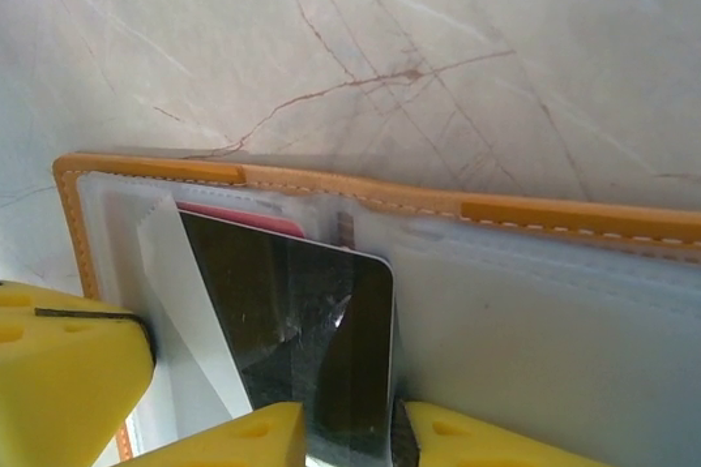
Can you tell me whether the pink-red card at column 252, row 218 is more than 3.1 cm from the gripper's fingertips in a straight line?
Yes
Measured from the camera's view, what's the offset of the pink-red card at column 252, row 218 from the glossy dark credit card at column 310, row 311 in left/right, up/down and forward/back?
1.0 cm left; 1.6 cm up; 0.2 cm forward
